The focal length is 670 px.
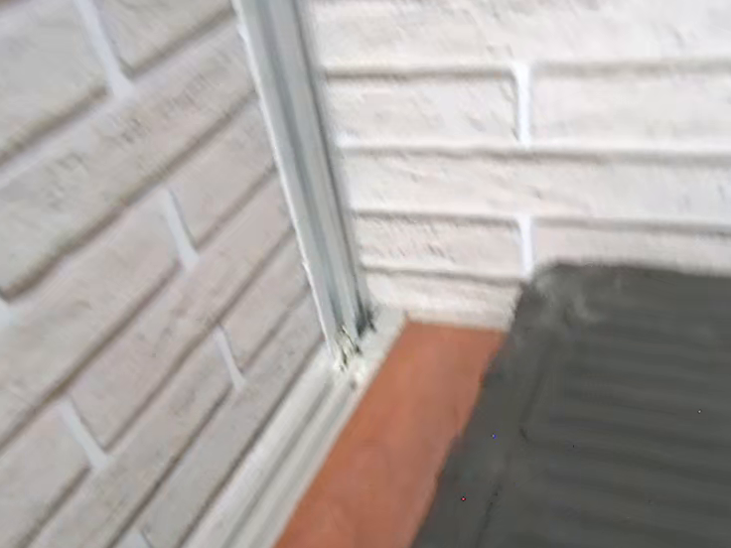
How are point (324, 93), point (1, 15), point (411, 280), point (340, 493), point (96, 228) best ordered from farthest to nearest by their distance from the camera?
point (411, 280) → point (324, 93) → point (340, 493) → point (96, 228) → point (1, 15)

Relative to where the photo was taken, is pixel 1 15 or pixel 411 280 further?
pixel 411 280

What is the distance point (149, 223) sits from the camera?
1.267ft

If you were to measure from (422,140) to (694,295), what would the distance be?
0.212 m

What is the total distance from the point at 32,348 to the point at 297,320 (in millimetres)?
215

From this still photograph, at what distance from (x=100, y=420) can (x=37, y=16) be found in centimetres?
17.5

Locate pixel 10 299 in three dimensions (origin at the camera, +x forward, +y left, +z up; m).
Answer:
(0.313, 0.152, -0.013)

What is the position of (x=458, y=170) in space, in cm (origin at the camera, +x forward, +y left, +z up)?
(47.6, -6.6, 6.4)

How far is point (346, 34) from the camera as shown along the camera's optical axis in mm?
470

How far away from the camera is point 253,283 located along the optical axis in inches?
18.33

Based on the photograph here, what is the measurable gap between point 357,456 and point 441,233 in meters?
0.175

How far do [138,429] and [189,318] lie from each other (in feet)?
0.224

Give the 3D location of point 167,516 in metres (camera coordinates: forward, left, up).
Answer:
(0.402, 0.119, -0.139)

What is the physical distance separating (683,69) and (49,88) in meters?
0.325

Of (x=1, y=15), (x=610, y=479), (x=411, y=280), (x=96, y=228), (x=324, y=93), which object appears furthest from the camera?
(x=411, y=280)

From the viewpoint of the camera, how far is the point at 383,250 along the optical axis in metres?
0.535

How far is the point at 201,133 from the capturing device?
420 millimetres

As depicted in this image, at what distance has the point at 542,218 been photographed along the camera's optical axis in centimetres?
46.4

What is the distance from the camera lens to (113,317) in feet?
1.200

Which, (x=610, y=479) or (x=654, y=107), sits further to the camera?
(x=654, y=107)

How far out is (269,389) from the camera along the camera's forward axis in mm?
487

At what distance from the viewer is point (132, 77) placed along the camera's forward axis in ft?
1.228

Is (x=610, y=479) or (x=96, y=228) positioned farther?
(x=96, y=228)
